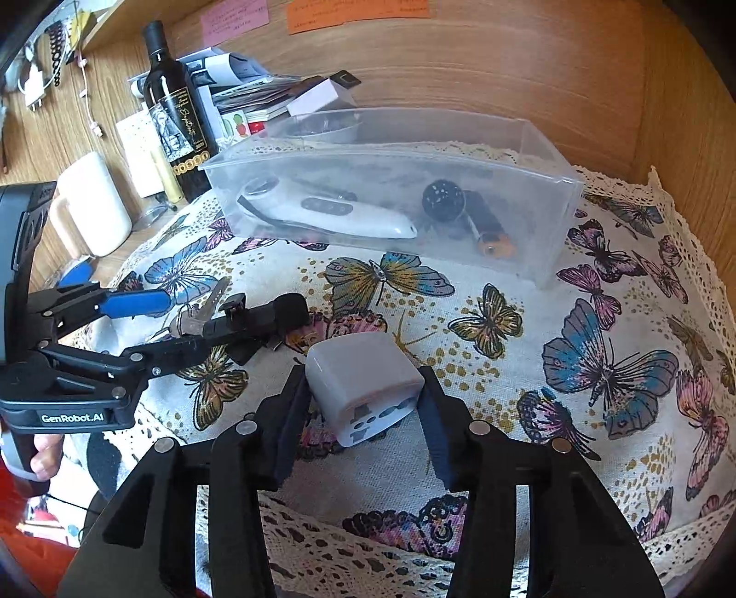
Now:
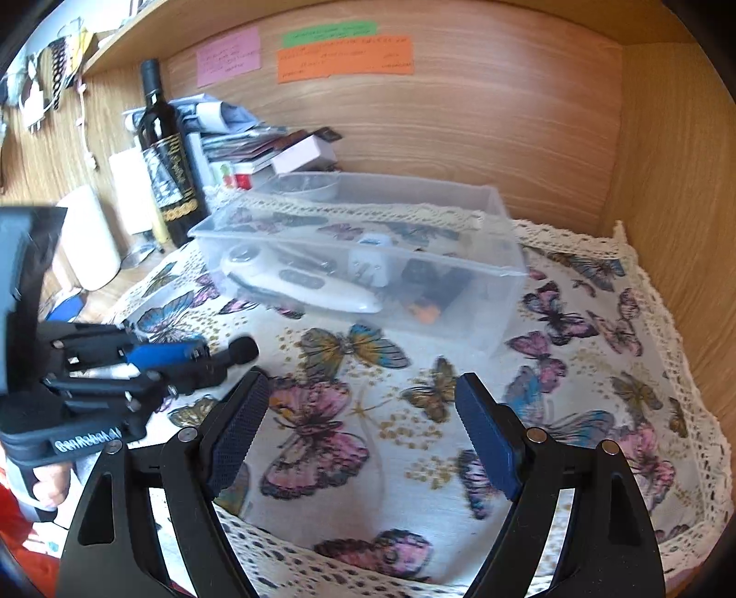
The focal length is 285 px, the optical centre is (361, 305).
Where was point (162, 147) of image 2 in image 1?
[170, 101]
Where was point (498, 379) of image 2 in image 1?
[553, 311]
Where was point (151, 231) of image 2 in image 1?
[163, 192]
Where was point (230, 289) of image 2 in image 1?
[246, 229]
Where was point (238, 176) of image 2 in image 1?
[253, 125]
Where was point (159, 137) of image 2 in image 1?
[166, 92]
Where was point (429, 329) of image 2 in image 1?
[474, 254]
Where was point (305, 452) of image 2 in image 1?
hidden
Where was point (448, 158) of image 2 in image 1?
[473, 99]
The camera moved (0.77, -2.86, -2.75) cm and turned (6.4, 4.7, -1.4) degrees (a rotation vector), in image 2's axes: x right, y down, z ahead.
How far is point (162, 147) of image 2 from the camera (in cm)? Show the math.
Same point in image 1: (170, 101)
Lens distortion: too large to triangulate
Estimated depth: about 25.1 cm
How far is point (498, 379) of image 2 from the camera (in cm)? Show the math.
Same point in image 1: (553, 311)
Lens distortion: too large to triangulate
Estimated depth: about 17.5 cm
